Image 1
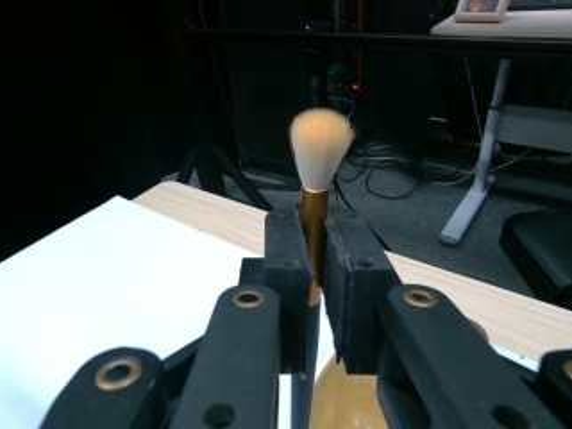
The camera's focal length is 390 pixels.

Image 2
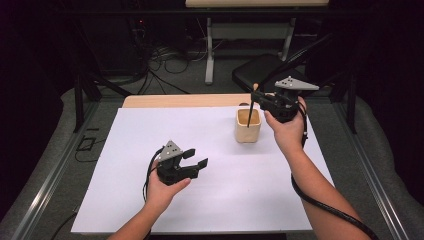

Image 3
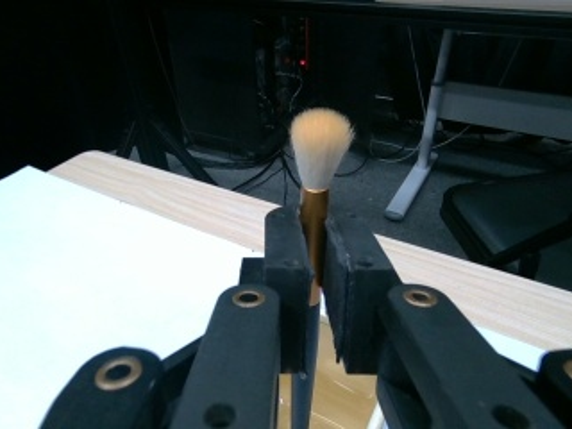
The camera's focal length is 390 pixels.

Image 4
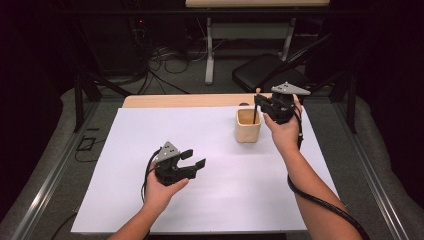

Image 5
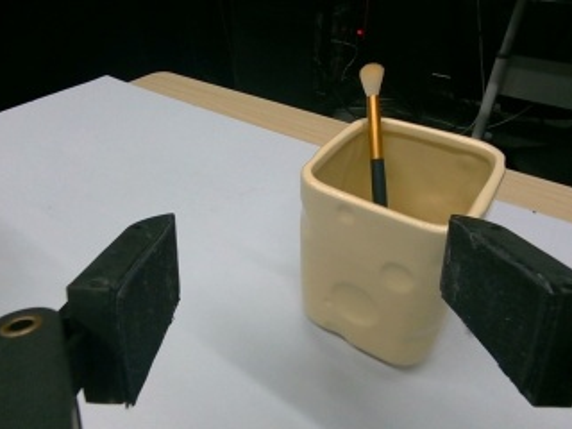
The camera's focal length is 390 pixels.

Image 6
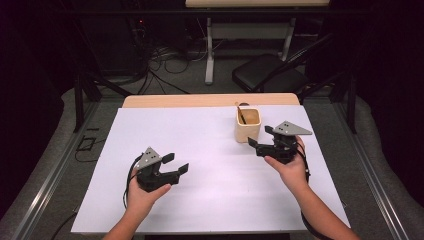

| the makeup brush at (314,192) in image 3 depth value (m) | 0.10 |
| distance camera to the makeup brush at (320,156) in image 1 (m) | 0.09 |
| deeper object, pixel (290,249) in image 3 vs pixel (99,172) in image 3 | pixel (99,172) in image 3 |
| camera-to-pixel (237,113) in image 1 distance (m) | 1.62 |
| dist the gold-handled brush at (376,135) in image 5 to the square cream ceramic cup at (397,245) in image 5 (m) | 0.08 |
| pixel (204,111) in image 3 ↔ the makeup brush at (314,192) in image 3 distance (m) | 1.61 |
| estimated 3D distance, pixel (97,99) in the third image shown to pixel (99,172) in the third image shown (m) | 1.07 |
